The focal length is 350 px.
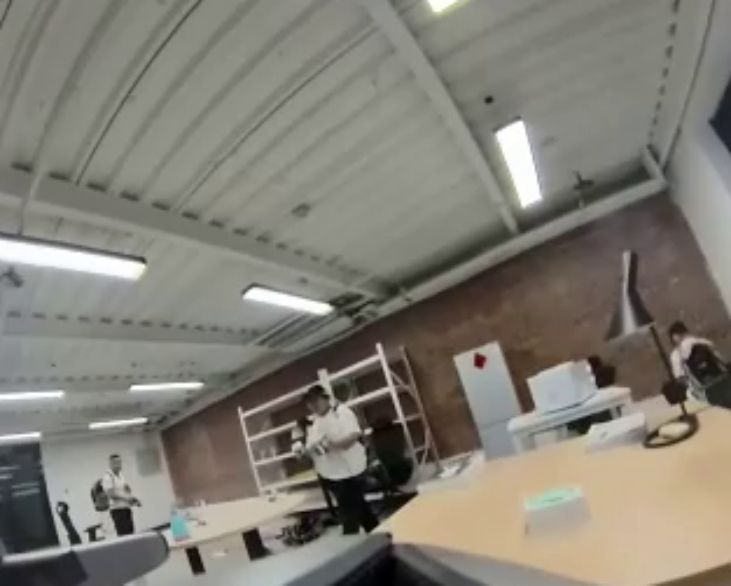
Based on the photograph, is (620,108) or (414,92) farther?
(620,108)

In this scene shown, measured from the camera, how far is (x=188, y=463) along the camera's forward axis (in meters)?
5.86

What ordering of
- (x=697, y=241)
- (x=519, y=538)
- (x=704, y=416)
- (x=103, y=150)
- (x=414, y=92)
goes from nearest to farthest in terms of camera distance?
(x=519, y=538) < (x=704, y=416) < (x=103, y=150) < (x=414, y=92) < (x=697, y=241)

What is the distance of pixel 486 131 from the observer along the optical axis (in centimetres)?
271.4

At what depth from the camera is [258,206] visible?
285.9 centimetres

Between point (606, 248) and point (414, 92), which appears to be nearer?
point (414, 92)

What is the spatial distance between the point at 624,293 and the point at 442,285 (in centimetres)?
373.4

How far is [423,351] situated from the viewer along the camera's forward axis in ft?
15.66

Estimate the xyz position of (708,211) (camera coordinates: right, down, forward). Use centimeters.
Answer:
(339.8, -100.6, 266.5)

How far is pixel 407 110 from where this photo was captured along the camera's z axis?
2360 mm

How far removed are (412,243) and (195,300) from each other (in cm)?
260.1

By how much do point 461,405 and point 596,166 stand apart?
3346mm

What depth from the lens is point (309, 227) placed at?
3351mm

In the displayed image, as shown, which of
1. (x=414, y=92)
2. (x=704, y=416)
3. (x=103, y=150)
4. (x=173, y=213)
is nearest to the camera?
(x=704, y=416)

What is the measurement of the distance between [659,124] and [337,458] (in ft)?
14.43

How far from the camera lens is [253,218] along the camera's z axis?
2972 millimetres

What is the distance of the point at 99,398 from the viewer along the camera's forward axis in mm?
5106

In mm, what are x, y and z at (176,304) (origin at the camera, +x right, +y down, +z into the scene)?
(-2160, 76, 3818)

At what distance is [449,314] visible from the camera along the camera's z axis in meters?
4.67

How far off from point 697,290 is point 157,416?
8331 mm

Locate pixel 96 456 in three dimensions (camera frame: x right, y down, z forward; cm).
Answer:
(-487.5, 266.5, 501.7)

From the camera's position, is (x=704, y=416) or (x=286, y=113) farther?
(x=286, y=113)

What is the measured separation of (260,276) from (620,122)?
3968mm
